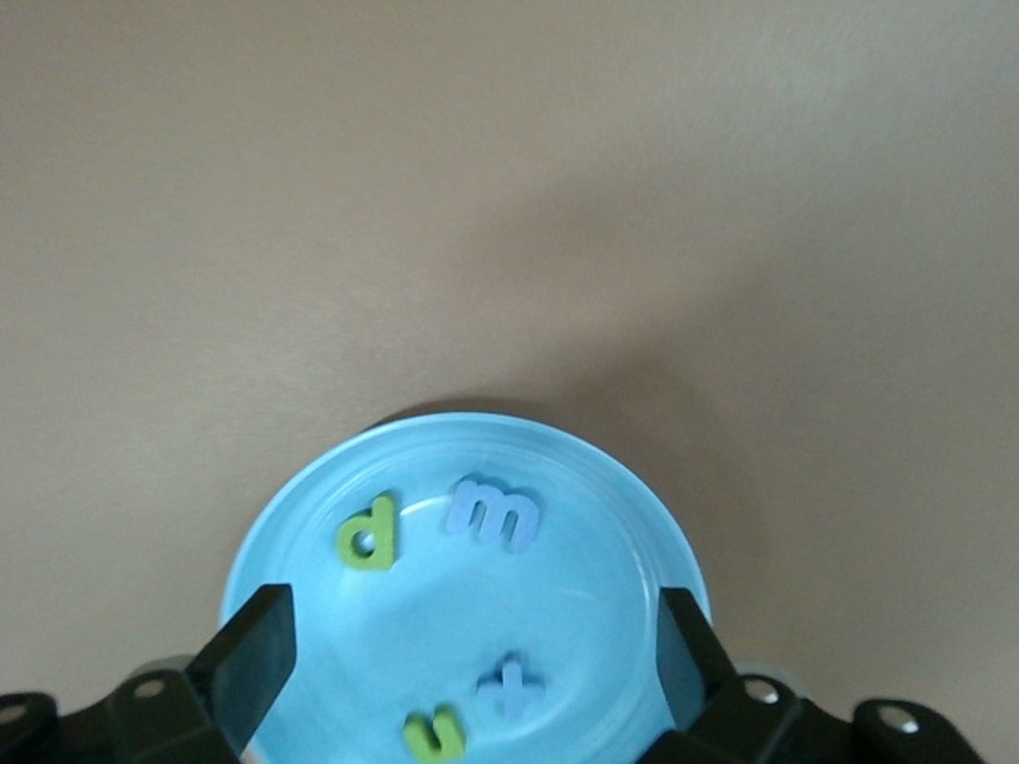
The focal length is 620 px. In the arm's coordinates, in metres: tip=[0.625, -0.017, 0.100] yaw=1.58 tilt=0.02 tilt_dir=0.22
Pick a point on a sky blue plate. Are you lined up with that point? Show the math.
Sky blue plate: at (402, 640)
Spot straight below the gripper: (489, 510)
Offset right in the picture: about -0.041 m
Offset up in the picture: about -0.061 m
Picture right, in the arm's axes = (cos(yaw), sin(yaw)) = (cos(1.58), sin(1.58)) = (-0.009, 1.000)
Picture up, in the arm's axes = (-sin(yaw), cos(yaw)) = (-1.000, -0.009)
Move = offset right * picture right + offset up * picture up = -0.041 * (-0.009, 1.000) + (-0.061) * (-1.000, -0.009) = (0.061, -0.040) m
Goal = tip + move = (0.625, -0.017) + (0.061, -0.040) = (0.686, -0.057) m
Length of the move = sqrt(0.061^2 + (-0.040)^2) = 0.073 m
Lined up (within 0.02 m)? 0.073 >= 0.02, so no
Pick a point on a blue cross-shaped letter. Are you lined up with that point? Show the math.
Blue cross-shaped letter: at (511, 693)
Spot straight below the gripper: (489, 510)
Offset right in the picture: about 0.008 m
Offset up in the picture: about -0.084 m
Picture right, in the arm's axes = (cos(yaw), sin(yaw)) = (cos(1.58), sin(1.58)) = (-0.009, 1.000)
Picture up, in the arm's axes = (-sin(yaw), cos(yaw)) = (-1.000, -0.009)
Move = offset right * picture right + offset up * picture up = 0.008 * (-0.009, 1.000) + (-0.084) * (-1.000, -0.009) = (0.084, 0.009) m
Goal = tip + move = (0.625, -0.017) + (0.084, 0.009) = (0.709, -0.008) m
Length of the move = sqrt(0.084^2 + 0.009^2) = 0.084 m
Lined up (within 0.02 m)? 0.084 >= 0.02, so no
